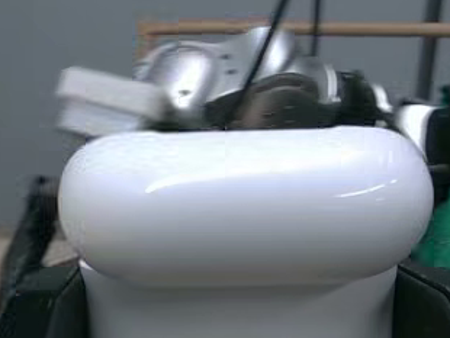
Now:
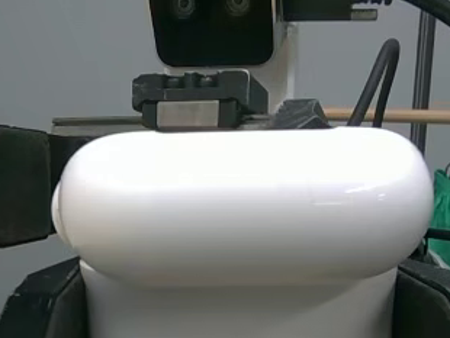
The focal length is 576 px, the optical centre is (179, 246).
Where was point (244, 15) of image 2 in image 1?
moved
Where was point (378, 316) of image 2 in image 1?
on the gripper
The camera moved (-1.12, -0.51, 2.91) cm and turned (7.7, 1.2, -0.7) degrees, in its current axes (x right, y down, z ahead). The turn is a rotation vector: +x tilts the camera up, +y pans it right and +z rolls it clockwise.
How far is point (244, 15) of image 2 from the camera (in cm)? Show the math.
In image 1: it moved, so can't triangulate
Estimated depth ≈ 17.8 cm
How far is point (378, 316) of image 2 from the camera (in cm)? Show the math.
In image 1: it moves with the camera, so can't triangulate
Estimated depth ≈ 8.8 cm
